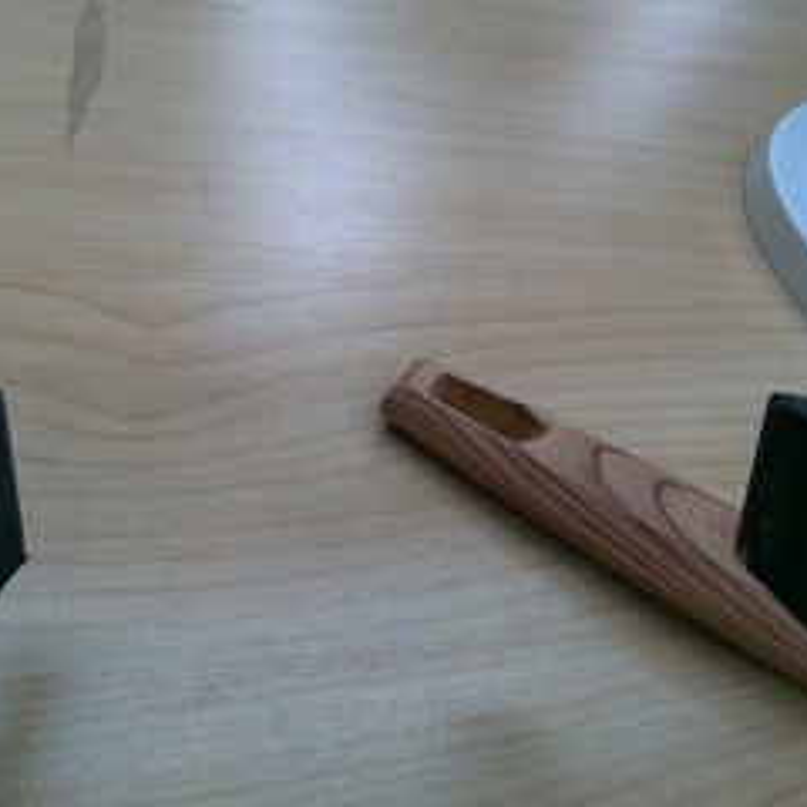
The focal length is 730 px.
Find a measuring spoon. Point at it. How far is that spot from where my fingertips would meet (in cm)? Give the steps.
Where the fingertips would meet: at (368, 417), depth ≈ 11.2 cm
Measuring spoon: at (603, 506), depth ≈ 13.2 cm
Forward = object depth - fingertip depth = 13.2 - 11.2 = 2.0 cm
Right of the fingertips ≈ 4.5 cm
Down from the fingertips ≈ 1.7 cm
Total distance = sqrt(forward^2 + right^2 + down^2) = sqrt(2.0^2 + 4.5^2 + 1.7^2) = 5.2 cm
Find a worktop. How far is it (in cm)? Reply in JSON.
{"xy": [263, 253], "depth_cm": 18.0}
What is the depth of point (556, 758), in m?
0.113
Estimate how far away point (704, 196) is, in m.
0.234
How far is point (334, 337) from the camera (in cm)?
16.5
